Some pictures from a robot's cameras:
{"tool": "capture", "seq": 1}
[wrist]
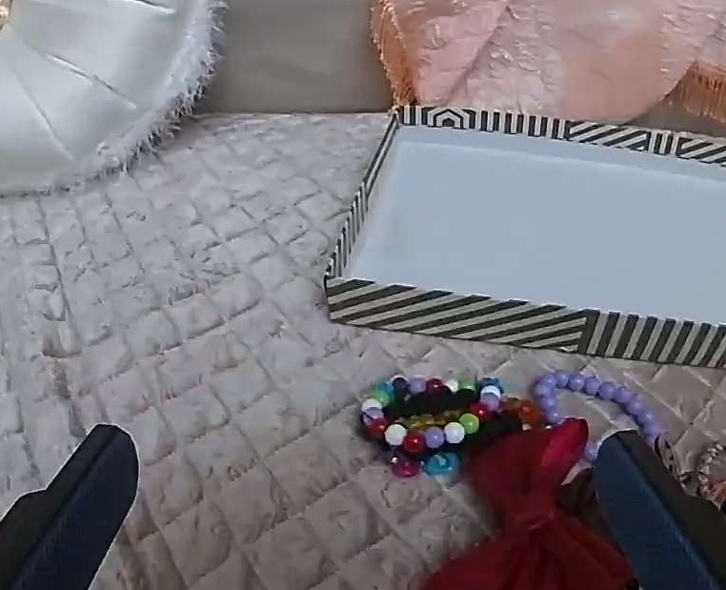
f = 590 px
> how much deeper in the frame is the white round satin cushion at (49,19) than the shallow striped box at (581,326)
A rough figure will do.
121 millimetres
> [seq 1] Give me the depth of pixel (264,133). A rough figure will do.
560 millimetres
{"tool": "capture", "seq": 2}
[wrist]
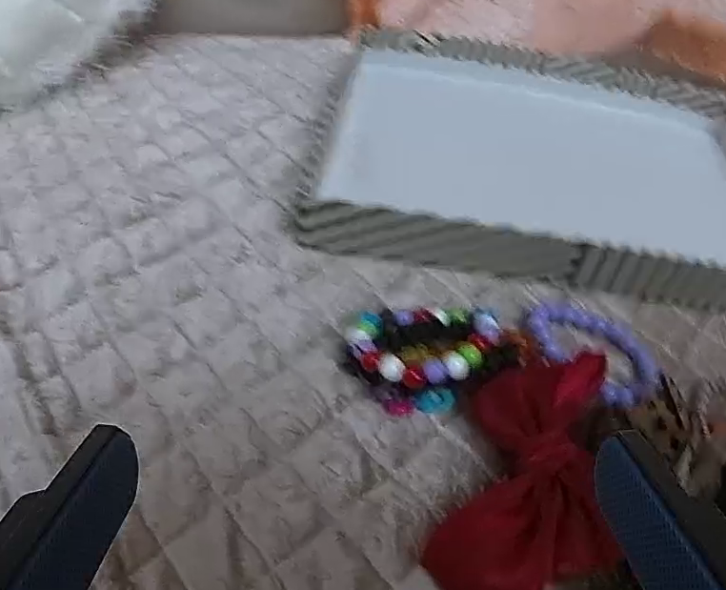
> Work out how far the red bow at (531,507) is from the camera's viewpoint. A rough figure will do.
196 millimetres
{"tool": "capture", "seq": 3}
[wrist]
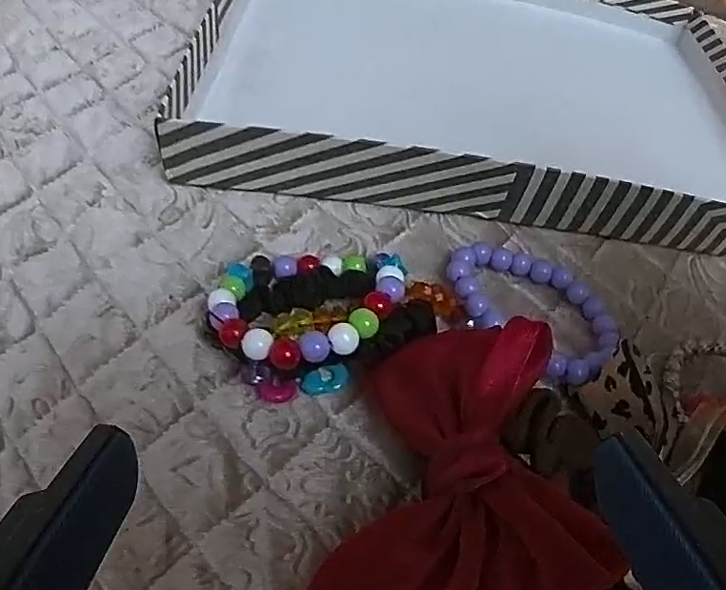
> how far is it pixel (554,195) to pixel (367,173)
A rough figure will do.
79 millimetres
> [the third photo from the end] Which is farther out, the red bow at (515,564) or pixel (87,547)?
the red bow at (515,564)
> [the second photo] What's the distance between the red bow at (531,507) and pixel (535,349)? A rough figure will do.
93 millimetres
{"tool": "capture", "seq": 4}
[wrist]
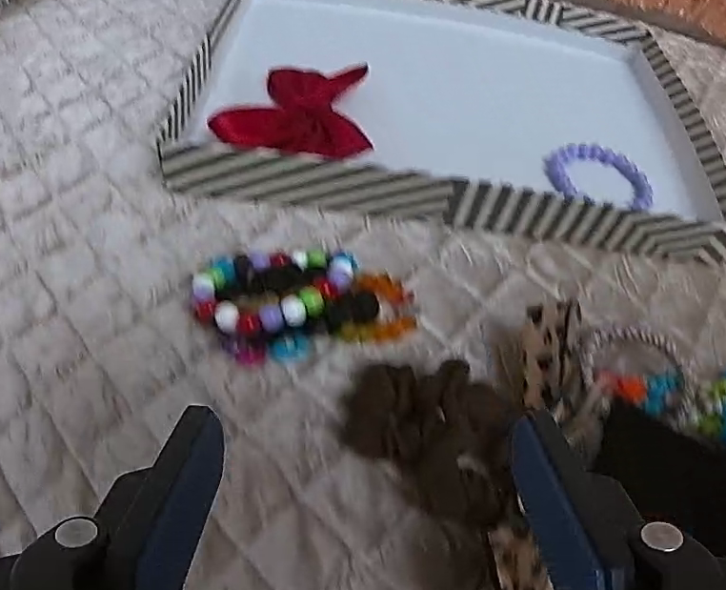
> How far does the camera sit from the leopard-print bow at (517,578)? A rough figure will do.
170 millimetres
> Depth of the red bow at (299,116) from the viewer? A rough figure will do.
306 millimetres
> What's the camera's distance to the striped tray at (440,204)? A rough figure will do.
290 millimetres
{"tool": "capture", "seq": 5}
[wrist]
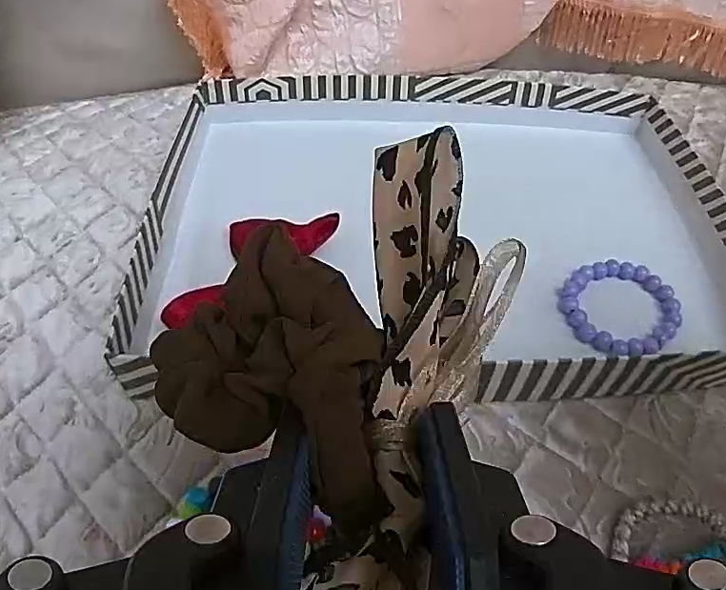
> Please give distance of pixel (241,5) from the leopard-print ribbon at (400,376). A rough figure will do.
389 millimetres
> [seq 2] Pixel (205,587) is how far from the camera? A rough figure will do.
195 millimetres
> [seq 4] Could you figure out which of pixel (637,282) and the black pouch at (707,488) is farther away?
pixel (637,282)
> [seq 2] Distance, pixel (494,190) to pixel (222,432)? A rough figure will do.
225 millimetres
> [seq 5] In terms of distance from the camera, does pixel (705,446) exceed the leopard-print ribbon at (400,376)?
yes
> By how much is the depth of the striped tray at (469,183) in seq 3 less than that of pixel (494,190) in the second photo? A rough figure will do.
129 millimetres
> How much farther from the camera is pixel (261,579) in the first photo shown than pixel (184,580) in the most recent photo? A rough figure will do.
166 millimetres
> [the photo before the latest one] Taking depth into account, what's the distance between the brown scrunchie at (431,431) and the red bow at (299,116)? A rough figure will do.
184 millimetres
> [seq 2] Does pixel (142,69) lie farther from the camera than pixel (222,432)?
yes
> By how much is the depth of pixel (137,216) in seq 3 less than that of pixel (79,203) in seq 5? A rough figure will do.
120 millimetres
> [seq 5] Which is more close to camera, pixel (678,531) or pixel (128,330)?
pixel (678,531)
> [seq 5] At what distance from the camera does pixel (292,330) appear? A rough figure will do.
137 millimetres
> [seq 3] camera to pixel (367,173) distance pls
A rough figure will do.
234 millimetres
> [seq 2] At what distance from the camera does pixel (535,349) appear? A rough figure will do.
271 millimetres
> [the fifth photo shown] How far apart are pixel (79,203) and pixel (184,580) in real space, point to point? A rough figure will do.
347 millimetres
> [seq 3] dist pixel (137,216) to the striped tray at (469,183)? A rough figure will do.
140 millimetres
